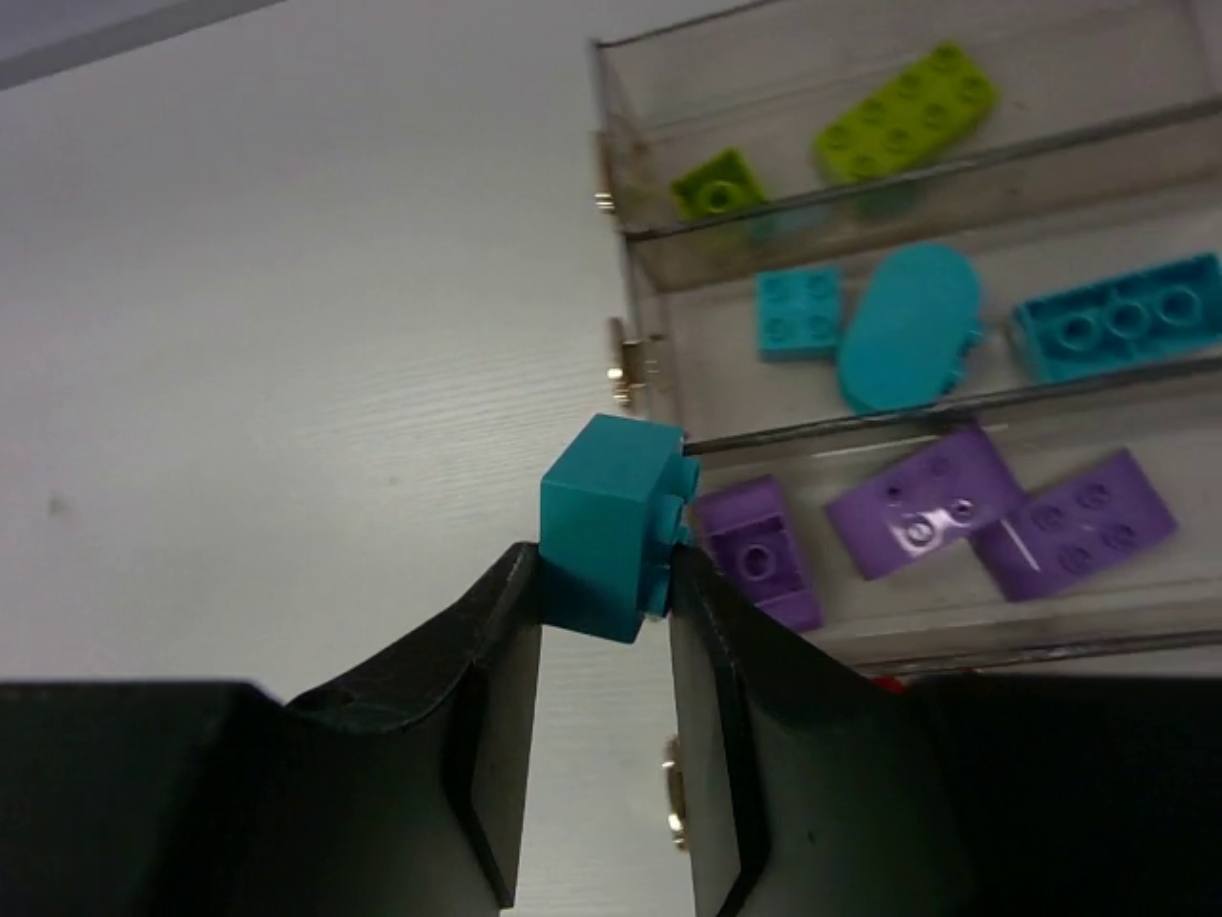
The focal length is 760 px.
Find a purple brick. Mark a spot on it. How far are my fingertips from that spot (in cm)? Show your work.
Where the fingertips would meet: pixel (604, 560), depth ≈ 14.9 cm
Purple brick: pixel (1104, 516), depth ≈ 25.7 cm
Ahead = object depth - fingertip depth = 25.7 - 14.9 = 10.8 cm
Right of the fingertips ≈ 17.3 cm
Down from the fingertips ≈ 0.0 cm
Distance = √(ahead² + right² + down²) = √(10.8² + 17.3² + 0.0²) = 20.4 cm
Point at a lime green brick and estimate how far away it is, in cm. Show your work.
Location: (936, 104)
Edges: (831, 176), (980, 69)
Span in pixels = √((980 - 831)² + (176 - 69)²) = 183 px
Real span ≈ 6.6 cm
Depth = focal length × real span / span in pixels = 760 × 6.6 / 183 = 27.4 cm
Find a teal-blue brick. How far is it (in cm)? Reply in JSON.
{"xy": [617, 491], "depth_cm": 13.1}
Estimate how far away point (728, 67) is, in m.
0.333
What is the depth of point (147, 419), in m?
0.394
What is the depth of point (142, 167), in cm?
41.6
